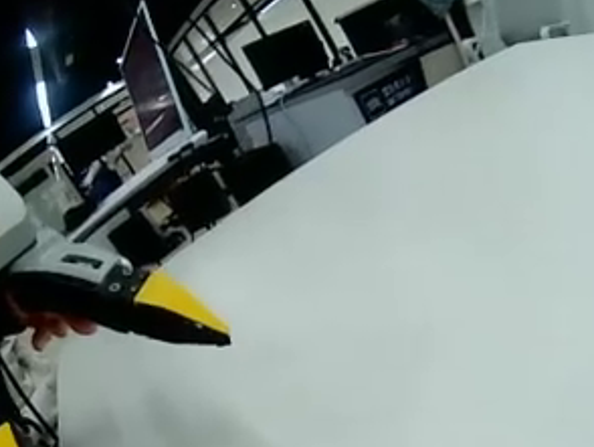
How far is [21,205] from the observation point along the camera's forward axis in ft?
0.64

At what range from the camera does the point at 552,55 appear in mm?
685

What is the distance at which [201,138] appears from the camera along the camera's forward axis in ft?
2.08

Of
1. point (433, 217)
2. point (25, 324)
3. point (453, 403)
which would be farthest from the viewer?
point (433, 217)

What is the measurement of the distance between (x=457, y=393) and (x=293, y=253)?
0.23 meters

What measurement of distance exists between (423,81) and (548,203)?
206.1cm

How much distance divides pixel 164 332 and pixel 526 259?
0.646ft

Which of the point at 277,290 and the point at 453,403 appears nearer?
the point at 453,403

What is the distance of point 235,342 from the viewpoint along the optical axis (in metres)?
0.29

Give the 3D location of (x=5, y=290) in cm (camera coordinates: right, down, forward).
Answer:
(-16.3, 3.0, 19.8)

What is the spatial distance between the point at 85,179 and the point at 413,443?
12.398 feet

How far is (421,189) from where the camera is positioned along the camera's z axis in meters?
0.38

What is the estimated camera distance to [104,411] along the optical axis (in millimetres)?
286

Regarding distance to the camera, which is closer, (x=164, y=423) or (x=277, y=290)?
(x=164, y=423)

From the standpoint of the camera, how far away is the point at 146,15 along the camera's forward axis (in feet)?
1.93

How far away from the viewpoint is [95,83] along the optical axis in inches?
170.14

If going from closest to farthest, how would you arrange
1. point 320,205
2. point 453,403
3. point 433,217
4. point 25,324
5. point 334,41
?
point 453,403 → point 25,324 → point 433,217 → point 320,205 → point 334,41

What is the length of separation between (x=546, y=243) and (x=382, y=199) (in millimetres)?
189

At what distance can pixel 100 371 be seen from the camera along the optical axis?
35.8 centimetres

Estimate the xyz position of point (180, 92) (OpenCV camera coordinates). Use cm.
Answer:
(-18.2, -22.0, 65.9)

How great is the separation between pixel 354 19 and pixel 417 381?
3187mm

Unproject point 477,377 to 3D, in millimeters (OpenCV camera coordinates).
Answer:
(79, 62, 164)

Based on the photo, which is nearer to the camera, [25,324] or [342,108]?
[25,324]
